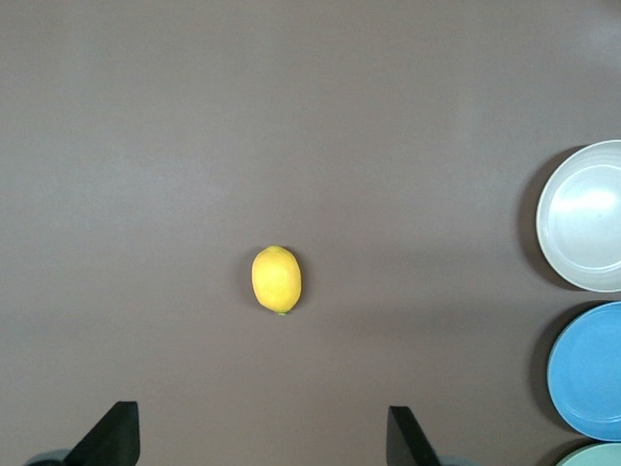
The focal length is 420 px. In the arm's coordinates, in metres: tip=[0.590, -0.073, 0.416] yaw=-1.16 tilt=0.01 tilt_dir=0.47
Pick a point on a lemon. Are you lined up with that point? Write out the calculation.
Lemon: pixel (277, 279)
Spot straight below the gripper: (282, 294)
Gap right in the image ≈ -0.006 m
Gap up in the image ≈ 0.019 m
Image right, in the arm's axes = (cos(yaw), sin(yaw)) = (cos(-1.16), sin(-1.16)) = (0.399, -0.917)
Image up, in the arm's axes = (-sin(yaw), cos(yaw)) = (0.917, 0.399)
Move = gap right × image right + gap up × image up = -0.006 × (0.399, -0.917) + 0.019 × (0.917, 0.399) = (0.015, 0.013) m
Target = tip + move = (0.590, -0.073) + (0.015, 0.013) = (0.605, -0.060) m
Length of the move = √(0.015² + 0.013²) = 0.01985 m
Lined up (within 0.02 m)? 0.01985 < 0.02, so yes
